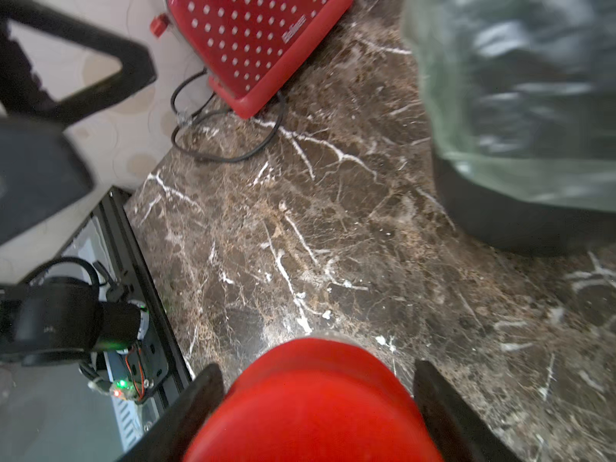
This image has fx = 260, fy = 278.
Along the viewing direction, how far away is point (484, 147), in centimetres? 7.3
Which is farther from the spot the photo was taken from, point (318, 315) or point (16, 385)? point (16, 385)
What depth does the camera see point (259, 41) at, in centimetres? 36.6
